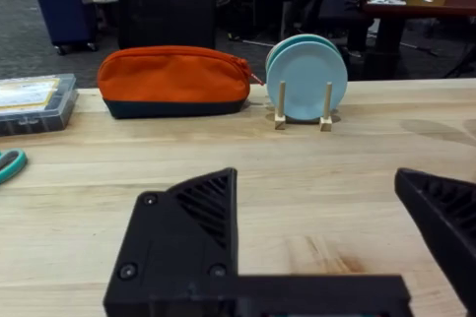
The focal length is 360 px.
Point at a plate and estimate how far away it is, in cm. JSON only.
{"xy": [307, 65], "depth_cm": 50.9}
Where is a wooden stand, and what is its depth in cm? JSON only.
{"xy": [325, 122], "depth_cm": 52.7}
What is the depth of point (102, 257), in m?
0.359
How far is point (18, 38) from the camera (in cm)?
359.0
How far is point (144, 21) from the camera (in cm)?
152.3
